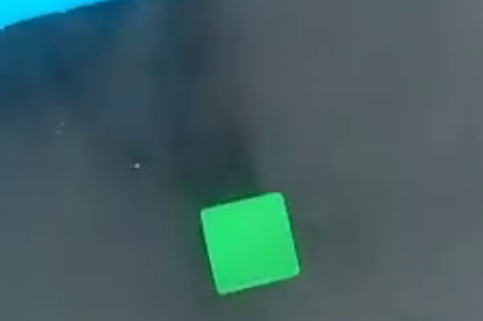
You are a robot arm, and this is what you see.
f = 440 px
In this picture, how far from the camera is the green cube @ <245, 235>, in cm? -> 14.8
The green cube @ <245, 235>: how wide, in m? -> 0.029
